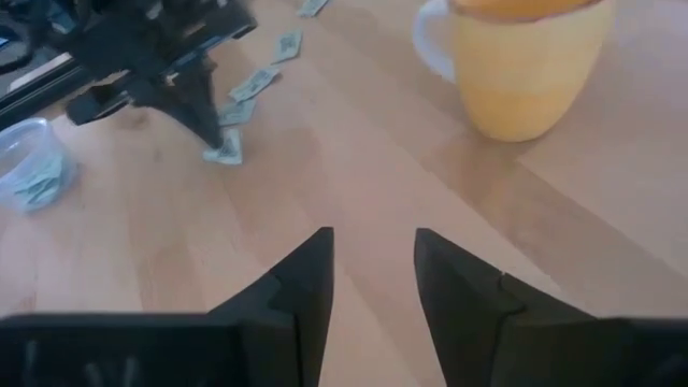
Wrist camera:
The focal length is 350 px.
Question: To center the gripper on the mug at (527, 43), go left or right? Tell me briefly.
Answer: Right, as far as I can tell.

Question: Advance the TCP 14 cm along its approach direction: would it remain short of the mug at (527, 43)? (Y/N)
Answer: N

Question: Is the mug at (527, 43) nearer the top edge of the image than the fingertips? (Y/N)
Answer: Y.

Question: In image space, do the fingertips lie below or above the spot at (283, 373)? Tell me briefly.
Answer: The fingertips appear above the spot at (283, 373) in the picture.

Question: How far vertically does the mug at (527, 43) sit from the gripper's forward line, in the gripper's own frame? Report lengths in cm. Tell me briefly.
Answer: 6.5 cm up in the tool frame.

